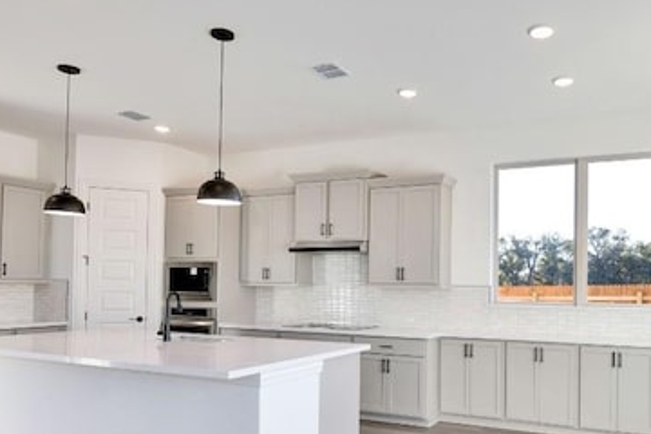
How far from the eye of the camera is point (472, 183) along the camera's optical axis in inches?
222

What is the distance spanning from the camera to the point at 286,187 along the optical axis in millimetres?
6465

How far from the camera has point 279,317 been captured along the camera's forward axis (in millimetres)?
6676

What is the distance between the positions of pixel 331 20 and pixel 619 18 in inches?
68.4

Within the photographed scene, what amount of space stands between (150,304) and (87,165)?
65.0 inches

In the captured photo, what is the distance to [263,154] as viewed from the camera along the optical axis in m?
7.08

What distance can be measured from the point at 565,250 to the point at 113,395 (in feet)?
13.2

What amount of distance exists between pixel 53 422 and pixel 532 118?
4.68m

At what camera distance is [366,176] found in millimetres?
5894

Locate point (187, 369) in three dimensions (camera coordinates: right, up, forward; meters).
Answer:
(-0.69, -0.79, 2.93)

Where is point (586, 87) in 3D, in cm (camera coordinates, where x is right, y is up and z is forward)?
(212, 105, 435)

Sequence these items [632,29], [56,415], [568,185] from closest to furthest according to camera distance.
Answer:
[632,29] → [56,415] → [568,185]

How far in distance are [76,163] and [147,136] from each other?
776 mm

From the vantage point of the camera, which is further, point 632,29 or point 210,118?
point 210,118

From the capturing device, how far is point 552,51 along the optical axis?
3.76 metres

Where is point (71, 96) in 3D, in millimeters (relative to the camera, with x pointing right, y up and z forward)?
(-2148, 1006, 5395)

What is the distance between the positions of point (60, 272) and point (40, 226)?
1.86 feet

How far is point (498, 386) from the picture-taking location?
4.82 metres

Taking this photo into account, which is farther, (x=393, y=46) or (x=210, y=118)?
(x=210, y=118)

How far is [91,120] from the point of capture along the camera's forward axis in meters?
6.10

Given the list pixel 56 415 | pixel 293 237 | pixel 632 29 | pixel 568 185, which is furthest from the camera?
pixel 293 237

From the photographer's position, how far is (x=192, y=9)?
359cm

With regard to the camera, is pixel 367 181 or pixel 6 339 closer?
pixel 6 339
